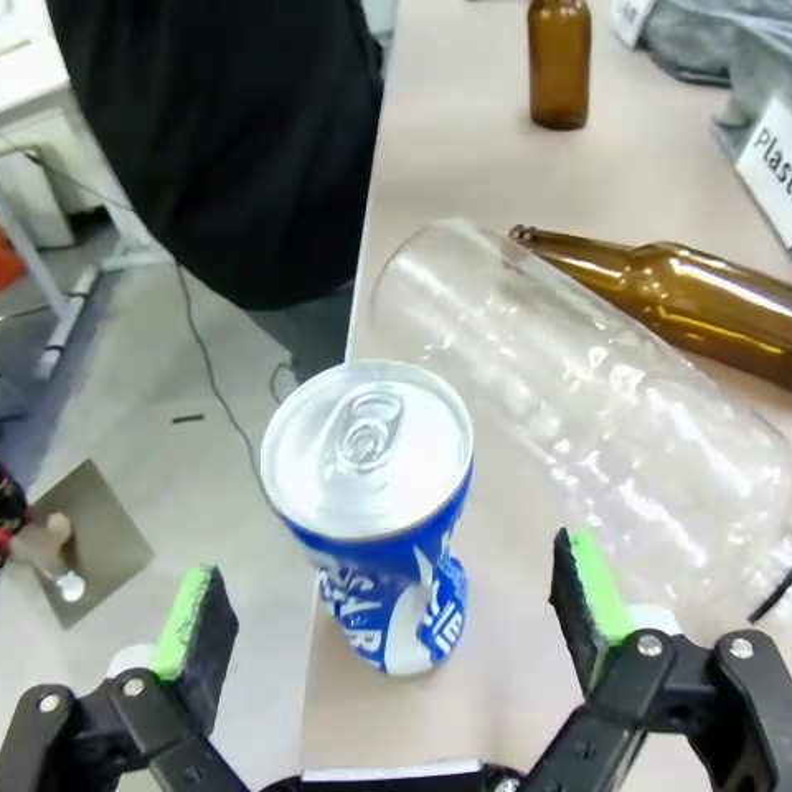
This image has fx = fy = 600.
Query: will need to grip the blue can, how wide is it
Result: Measured across, the blue can comes to 42mm.
